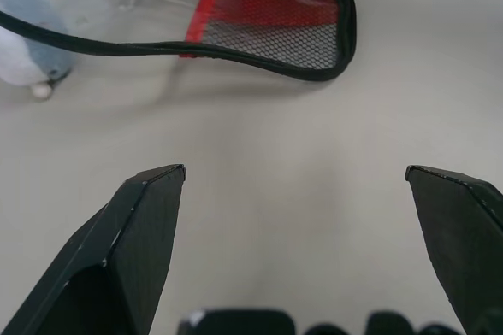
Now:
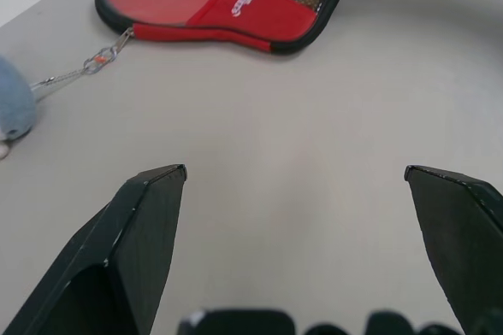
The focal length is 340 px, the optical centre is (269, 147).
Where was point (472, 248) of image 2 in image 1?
on the gripper
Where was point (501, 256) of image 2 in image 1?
on the gripper
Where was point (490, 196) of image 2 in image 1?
on the gripper
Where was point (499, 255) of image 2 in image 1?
on the gripper
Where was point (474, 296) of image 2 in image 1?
on the gripper
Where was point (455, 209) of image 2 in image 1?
on the gripper
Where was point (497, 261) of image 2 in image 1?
on the gripper
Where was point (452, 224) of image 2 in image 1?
on the gripper
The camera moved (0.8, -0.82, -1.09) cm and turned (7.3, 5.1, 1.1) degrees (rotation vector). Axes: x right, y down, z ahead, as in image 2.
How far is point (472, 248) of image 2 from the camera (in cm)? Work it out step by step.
Same point in image 1: it moves with the camera, so can't triangulate
Depth by eye ≈ 7.1 cm
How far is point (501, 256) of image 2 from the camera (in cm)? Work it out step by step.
Same point in image 1: it moves with the camera, so can't triangulate
Depth by eye ≈ 6.3 cm
